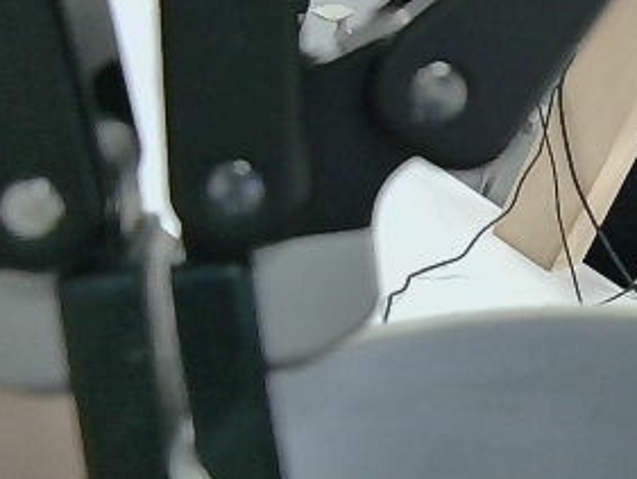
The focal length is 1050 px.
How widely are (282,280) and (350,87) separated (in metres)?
0.020

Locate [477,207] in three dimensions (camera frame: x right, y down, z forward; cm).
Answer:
(20.5, -4.1, 134.4)

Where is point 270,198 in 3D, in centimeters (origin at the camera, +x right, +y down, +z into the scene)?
(-0.4, -0.4, 10.1)

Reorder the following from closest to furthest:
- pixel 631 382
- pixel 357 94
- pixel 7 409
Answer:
pixel 357 94
pixel 631 382
pixel 7 409

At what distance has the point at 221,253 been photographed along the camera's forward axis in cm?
10.3

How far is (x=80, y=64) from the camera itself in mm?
99

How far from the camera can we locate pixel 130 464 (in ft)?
0.355

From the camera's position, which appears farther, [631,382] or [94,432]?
[631,382]

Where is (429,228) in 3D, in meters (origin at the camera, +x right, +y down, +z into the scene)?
(0.130, -0.013, 1.229)

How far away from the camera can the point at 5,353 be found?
0.347 ft

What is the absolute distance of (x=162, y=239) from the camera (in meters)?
0.110

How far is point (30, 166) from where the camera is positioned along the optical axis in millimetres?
98

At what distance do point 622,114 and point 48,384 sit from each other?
1144 mm

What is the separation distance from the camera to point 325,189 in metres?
0.104

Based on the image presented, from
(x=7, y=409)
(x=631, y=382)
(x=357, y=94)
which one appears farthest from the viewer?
(x=7, y=409)

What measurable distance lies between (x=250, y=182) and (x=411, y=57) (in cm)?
1.9

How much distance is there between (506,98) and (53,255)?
0.149 ft

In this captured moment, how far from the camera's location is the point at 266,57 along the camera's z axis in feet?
0.314

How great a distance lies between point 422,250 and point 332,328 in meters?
1.069

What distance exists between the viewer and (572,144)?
1.216 meters

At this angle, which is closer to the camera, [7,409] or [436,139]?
[436,139]

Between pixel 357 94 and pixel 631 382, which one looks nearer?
pixel 357 94
